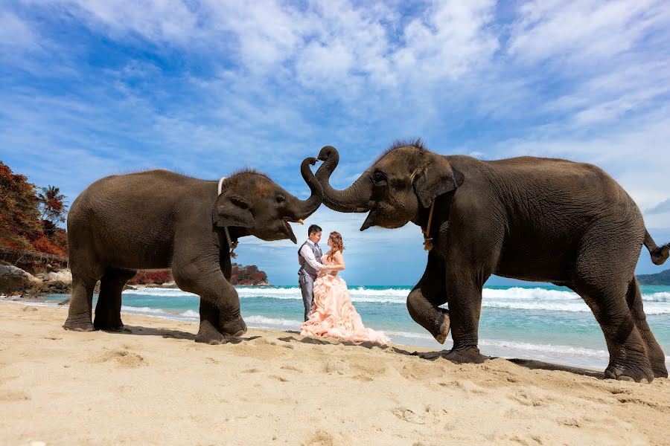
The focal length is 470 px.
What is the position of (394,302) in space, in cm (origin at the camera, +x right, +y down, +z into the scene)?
(325, 436, 2589)

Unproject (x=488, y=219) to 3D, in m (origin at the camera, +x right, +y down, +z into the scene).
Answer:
(1.70, -0.04, 5.22)

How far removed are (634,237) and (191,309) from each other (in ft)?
63.9

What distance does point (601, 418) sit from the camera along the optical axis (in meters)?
3.26

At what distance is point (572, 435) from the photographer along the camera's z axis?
2.89m

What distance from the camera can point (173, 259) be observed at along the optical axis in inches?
227

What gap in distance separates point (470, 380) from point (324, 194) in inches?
114

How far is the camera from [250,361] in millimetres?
4594

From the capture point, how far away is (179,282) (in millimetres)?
5680

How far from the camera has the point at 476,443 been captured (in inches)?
105

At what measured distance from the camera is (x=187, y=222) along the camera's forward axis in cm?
580

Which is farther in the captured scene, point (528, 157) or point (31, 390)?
point (528, 157)

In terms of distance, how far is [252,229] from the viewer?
20.0 feet

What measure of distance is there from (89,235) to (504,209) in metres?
5.29

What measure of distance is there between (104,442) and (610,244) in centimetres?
492

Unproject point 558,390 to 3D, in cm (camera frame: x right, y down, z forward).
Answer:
(199, 149, 418)

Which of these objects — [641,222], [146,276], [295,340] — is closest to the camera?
[641,222]

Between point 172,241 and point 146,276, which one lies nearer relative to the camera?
point 172,241

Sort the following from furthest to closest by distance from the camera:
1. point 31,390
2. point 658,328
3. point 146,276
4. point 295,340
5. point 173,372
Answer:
1. point 146,276
2. point 658,328
3. point 295,340
4. point 173,372
5. point 31,390

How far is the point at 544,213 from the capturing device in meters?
5.23

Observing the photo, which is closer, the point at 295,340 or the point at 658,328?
the point at 295,340

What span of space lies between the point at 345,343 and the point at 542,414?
4592 mm

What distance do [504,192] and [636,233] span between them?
1.44 metres
